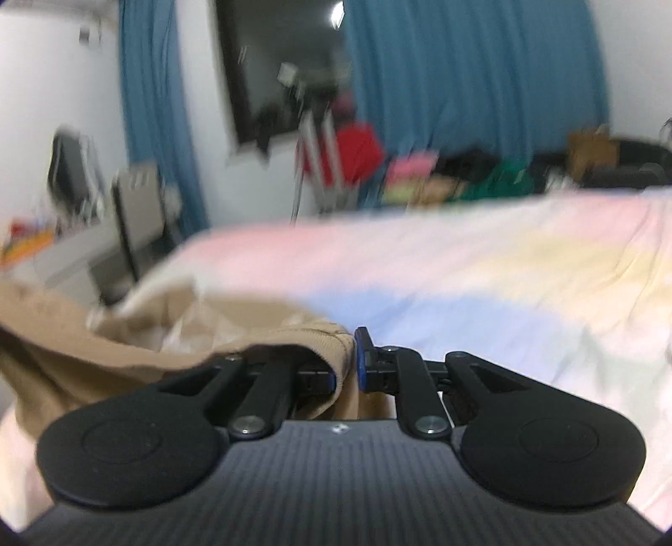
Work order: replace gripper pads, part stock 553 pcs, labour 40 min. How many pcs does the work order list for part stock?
The work order lists 553 pcs in part stock.

Tell me how far it is between point (x=235, y=217) and the sheet @ (x=462, y=276).
Approx. 1.68 m.

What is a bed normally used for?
It's normally used for sleeping or resting on.

Between point (x=233, y=223) and point (x=86, y=231), what's the distance?
Approx. 0.96 m.

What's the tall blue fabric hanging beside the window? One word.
Curtain

As seen in the photo, which lies farther from the camera: point (x=258, y=54) or the sheet @ (x=462, y=276)?
Point (x=258, y=54).

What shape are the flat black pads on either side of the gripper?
They are round, like discs.

how far away is point (x=258, y=54) from point (x=511, y=185)
Approx. 1.59 m.

